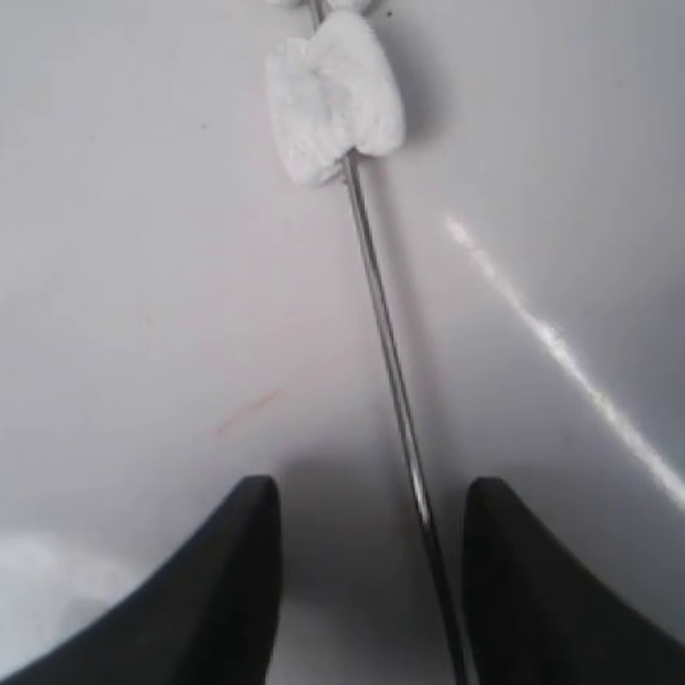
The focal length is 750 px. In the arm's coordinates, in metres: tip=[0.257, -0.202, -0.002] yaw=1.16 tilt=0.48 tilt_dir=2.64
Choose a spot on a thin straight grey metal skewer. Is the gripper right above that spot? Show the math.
Thin straight grey metal skewer: pixel (395, 374)
Spot straight below the gripper: (373, 524)
Offset right in the image ~ 0.004 m
Offset up in the image ~ 0.026 m
Image right, in the arm's axes = (cos(yaw), sin(yaw)) = (cos(1.16), sin(1.16)) = (0.399, 0.917)
Image up, in the arm's axes = (-sin(yaw), cos(yaw)) = (-0.917, 0.399)
Move = offset right * image right + offset up * image up = 0.004 * (0.399, 0.917) + 0.026 * (-0.917, 0.399) = (-0.022, 0.014) m
New position = tip + move = (0.257, -0.202) + (-0.022, 0.014) = (0.235, -0.188) m
Distance to move = sqrt((-0.022)**2 + 0.014**2) = 0.026 m
Lined up (within 0.02 m)? 0.026 >= 0.02, so no
